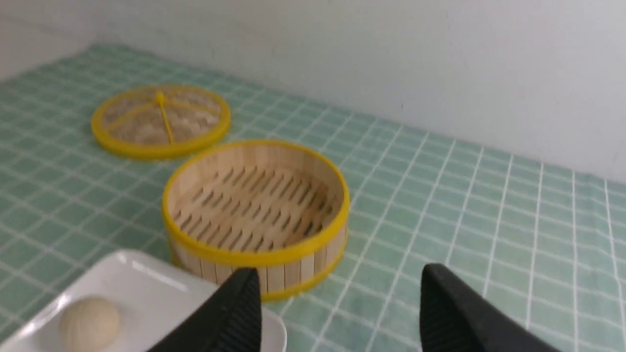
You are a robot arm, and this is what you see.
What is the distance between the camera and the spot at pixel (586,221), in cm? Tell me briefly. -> The spot at pixel (586,221) sits 61.5 centimetres from the camera.
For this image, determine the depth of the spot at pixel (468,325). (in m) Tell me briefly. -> The distance from the camera to the spot at pixel (468,325) is 0.083 metres.
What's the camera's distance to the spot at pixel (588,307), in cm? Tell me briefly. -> Seen from the camera, the spot at pixel (588,307) lies at a depth of 49.6 centimetres.
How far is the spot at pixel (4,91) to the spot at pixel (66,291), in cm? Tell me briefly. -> Straight-line distance, the spot at pixel (4,91) to the spot at pixel (66,291): 61.4 centimetres.
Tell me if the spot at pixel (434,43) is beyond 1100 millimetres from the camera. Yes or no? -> no
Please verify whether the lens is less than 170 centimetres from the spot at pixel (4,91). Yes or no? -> yes
